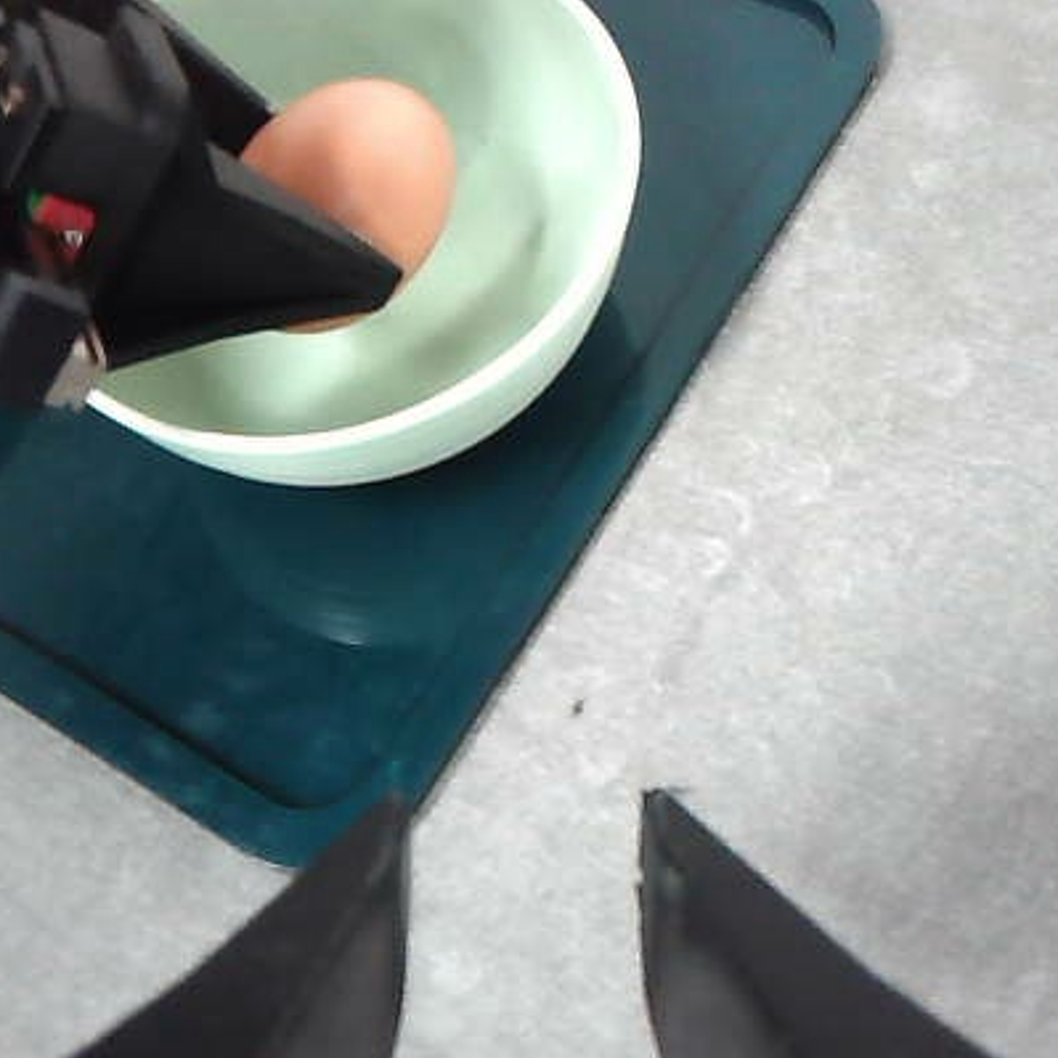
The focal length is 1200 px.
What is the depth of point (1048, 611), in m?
0.26
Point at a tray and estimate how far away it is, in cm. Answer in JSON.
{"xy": [282, 656], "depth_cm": 26.9}
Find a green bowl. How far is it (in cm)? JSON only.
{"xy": [436, 11], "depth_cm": 27.7}
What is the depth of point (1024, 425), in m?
0.27
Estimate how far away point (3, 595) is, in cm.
28.2
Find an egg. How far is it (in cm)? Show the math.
Location: (359, 149)
Endpoints: (298, 101), (446, 217)
Span in the image = sqrt((446 - 298)^2 + (217 - 101)^2) = 188 px
Actual span ≈ 3.7 cm
Distance = focal length * actual span / span in the image = 1200 * 3.7 / 188 = 23.6 cm
